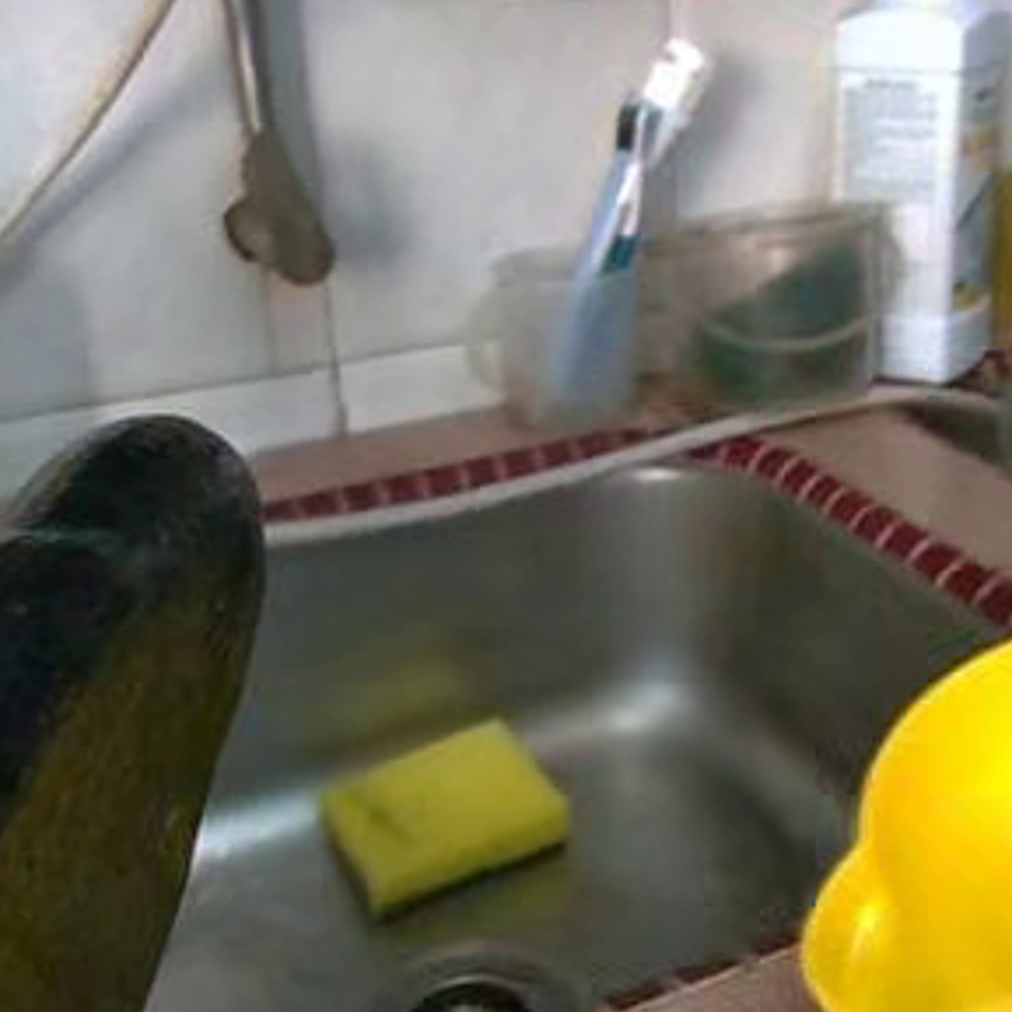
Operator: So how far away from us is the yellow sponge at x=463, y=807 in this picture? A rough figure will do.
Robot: Roughly 25 in.
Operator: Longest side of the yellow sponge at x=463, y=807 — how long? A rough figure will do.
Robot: Roughly 4 in.
